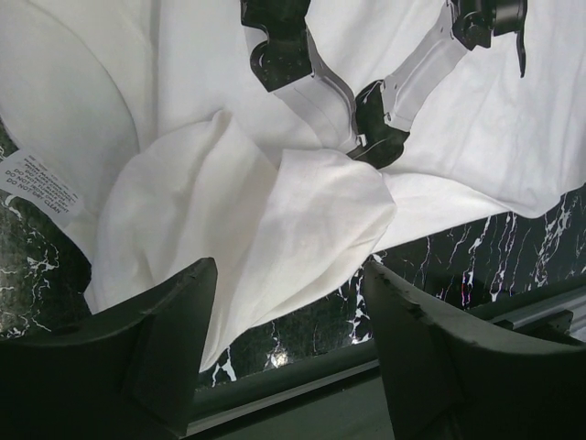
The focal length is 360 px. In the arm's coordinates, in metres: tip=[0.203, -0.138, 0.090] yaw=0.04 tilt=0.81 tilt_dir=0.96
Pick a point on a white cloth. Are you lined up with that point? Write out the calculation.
White cloth: pixel (236, 185)
Where the gripper would land if lowered vertically: (234, 235)
Gap right in the image ≈ 0.009 m
Gap up in the image ≈ 0.026 m
Image right, in the arm's axes = (cos(yaw), sin(yaw)) = (cos(0.04), sin(0.04)) = (0.999, 0.040)
Image up, in the arm's axes = (-sin(yaw), cos(yaw)) = (-0.040, 0.999)
Move = gap right × image right + gap up × image up = 0.009 × (0.999, 0.040) + 0.026 × (-0.040, 0.999) = (0.008, 0.026) m
New position = tip + move = (0.203, -0.138) + (0.008, 0.026) = (0.211, -0.112) m
Distance to move = √(0.008² + 0.026²) = 0.027 m
Lined up (within 0.02 m)? 0.027 ≥ 0.02, so no
